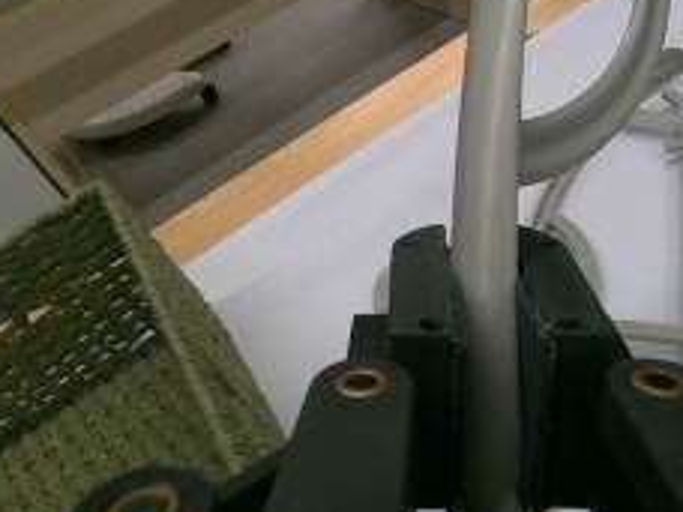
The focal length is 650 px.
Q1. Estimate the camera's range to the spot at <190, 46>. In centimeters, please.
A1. Approximately 149.5 centimeters.

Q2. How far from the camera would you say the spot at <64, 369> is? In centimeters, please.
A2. Approximately 41.4 centimeters.

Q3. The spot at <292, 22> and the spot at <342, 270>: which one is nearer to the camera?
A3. The spot at <342, 270>.

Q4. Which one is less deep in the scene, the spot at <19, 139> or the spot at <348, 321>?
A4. The spot at <348, 321>.

